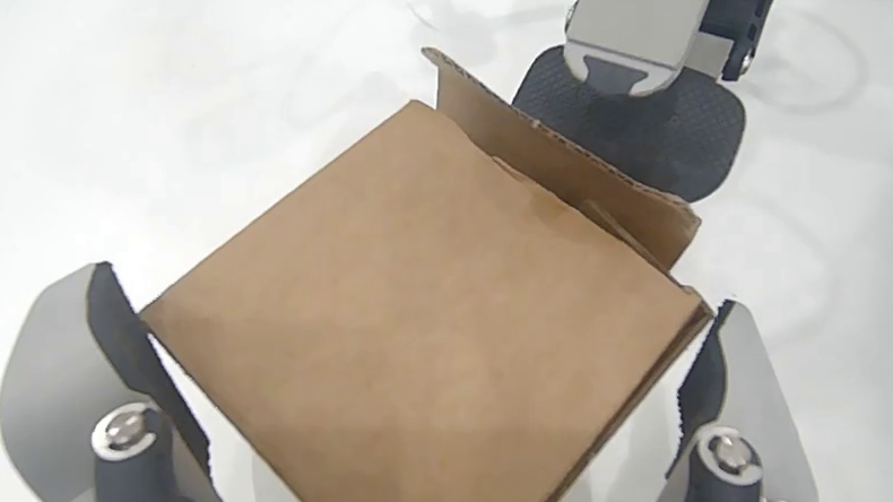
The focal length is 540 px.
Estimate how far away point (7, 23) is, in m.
0.274
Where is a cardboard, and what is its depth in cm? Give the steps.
Position in the image: (435, 326)
Opposite edges: (285, 480), (617, 173)
Size in the image = √((617 - 285)² + (480 - 173)²) = 452 px
True size ≈ 9.2 cm
Depth = focal length · true size / size in the image = 540 · 9.2 / 452 = 11.0 cm
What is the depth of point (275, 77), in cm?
25.1
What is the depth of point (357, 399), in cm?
9.9
